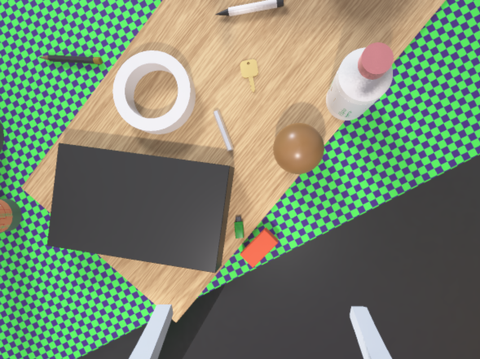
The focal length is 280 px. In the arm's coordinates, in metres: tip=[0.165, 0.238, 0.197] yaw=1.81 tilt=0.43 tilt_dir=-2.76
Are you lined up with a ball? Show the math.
Ball: at (298, 148)
Going straight down, the gripper lands at: (274, 229)
Error right in the picture ≈ 0.029 m
Error up in the picture ≈ 0.107 m
Picture right, in the arm's axes = (cos(yaw), sin(yaw)) = (cos(1.81), sin(1.81)) = (-0.237, 0.972)
Picture up, in the arm's axes = (-sin(yaw), cos(yaw)) = (-0.972, -0.237)
Move = error right × picture right + error up × picture up = 0.029 × (-0.237, 0.972) + 0.107 × (-0.972, -0.237) = (-0.111, 0.003) m
Target = tip + move = (0.165, 0.238) + (-0.111, 0.003) = (0.054, 0.241) m
Length of the move = √((-0.111)² + 0.003²) = 0.111 m
Lined up (within 0.02 m)? 0.111 ≥ 0.02, so no
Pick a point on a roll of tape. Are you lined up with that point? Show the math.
Roll of tape: at (129, 84)
Going straight down, the gripper lands at: (274, 229)
Error right in the picture ≈ -0.206 m
Error up in the picture ≈ 0.206 m
Picture right, in the arm's axes = (cos(yaw), sin(yaw)) = (cos(1.81), sin(1.81)) = (-0.237, 0.972)
Picture up, in the arm's axes = (-sin(yaw), cos(yaw)) = (-0.972, -0.237)
Move = error right × picture right + error up × picture up = -0.206 × (-0.237, 0.972) + 0.206 × (-0.972, -0.237) = (-0.151, -0.249) m
Target = tip + move = (0.165, 0.238) + (-0.151, -0.249) = (0.014, -0.011) m
Length of the move = √((-0.151)² + (-0.249)²) = 0.291 m
Lined up (within 0.02 m)? 0.291 ≥ 0.02, so no
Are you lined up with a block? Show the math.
Block: at (259, 247)
Going straight down, the gripper lands at: (274, 229)
Error right in the picture ≈ -0.018 m
Error up in the picture ≈ -0.020 m
Picture right, in the arm's axes = (cos(yaw), sin(yaw)) = (cos(1.81), sin(1.81)) = (-0.237, 0.972)
Picture up, in the arm's axes = (-sin(yaw), cos(yaw)) = (-0.972, -0.237)
Move = error right × picture right + error up × picture up = -0.018 × (-0.237, 0.972) + (-0.020) × (-0.972, -0.237) = (0.024, -0.013) m
Target = tip + move = (0.165, 0.238) + (0.024, -0.013) = (0.189, 0.225) m
Length of the move = √(0.024² + (-0.013)²) = 0.027 m
Lined up (within 0.02 m)? 0.027 ≥ 0.02, so no
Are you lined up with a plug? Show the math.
Plug: at (239, 228)
Going straight down, the gripper lands at: (274, 229)
Error right in the picture ≈ -0.050 m
Error up in the picture ≈ 0.003 m
Picture right, in the arm's axes = (cos(yaw), sin(yaw)) = (cos(1.81), sin(1.81)) = (-0.237, 0.972)
Picture up, in the arm's axes = (-sin(yaw), cos(yaw)) = (-0.972, -0.237)
Move = error right × picture right + error up × picture up = -0.050 × (-0.237, 0.972) + 0.003 × (-0.972, -0.237) = (0.009, -0.049) m
Target = tip + move = (0.165, 0.238) + (0.009, -0.049) = (0.174, 0.189) m
Length of the move = √(0.009² + (-0.049)²) = 0.050 m
Lined up (within 0.02 m)? 0.050 ≥ 0.02, so no
